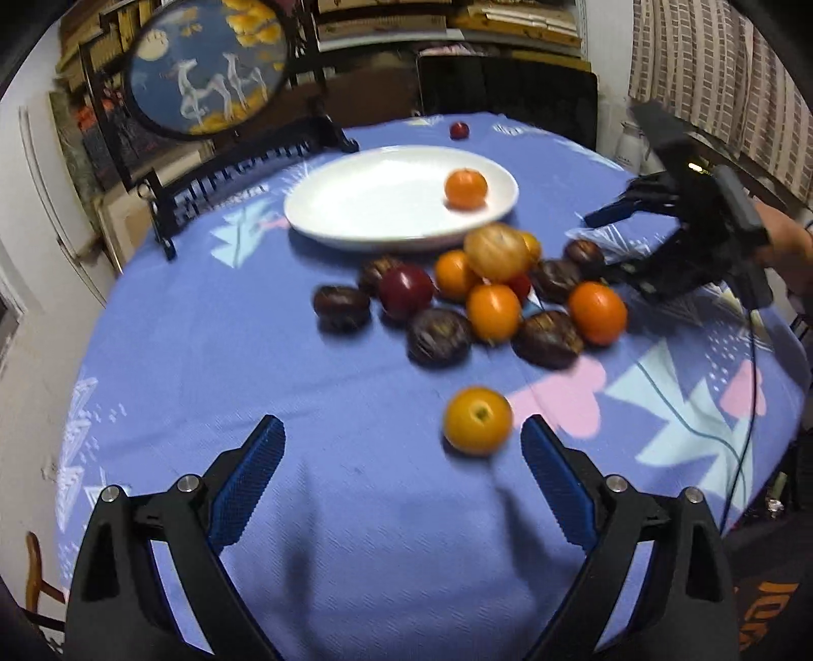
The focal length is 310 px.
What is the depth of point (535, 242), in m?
0.227
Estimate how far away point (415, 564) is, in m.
0.121
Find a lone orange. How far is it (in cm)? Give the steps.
Position in the image: (477, 420)
Edge pixels: (464, 454), (491, 389)
Size in the image = sqrt((491 - 464)**2 + (454 - 389)**2) = 70 px
Physical size ~ 3.4 cm
Distance = focal length * physical size / size in the image = 310 * 3.4 / 70 = 15.1 cm
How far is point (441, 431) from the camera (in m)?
0.169
